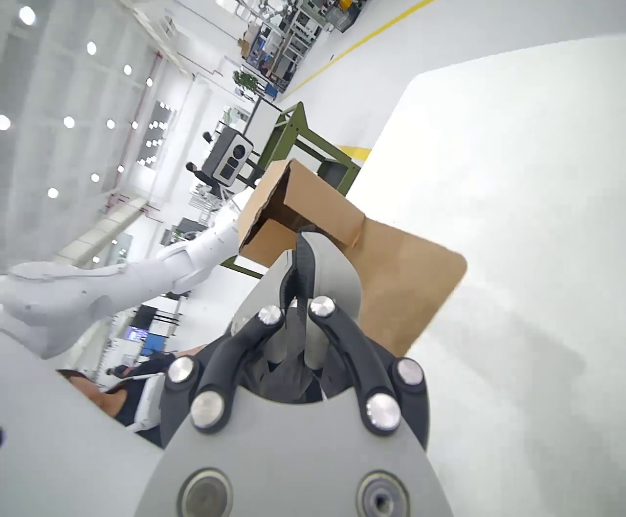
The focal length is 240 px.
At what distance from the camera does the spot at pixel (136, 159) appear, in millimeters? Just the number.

5038

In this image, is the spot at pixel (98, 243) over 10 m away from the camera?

No.

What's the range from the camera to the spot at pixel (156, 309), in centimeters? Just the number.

388.9

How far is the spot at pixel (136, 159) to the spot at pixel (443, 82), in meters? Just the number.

6.258

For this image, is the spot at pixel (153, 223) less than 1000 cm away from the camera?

Yes.

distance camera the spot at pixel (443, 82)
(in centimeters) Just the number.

47.0

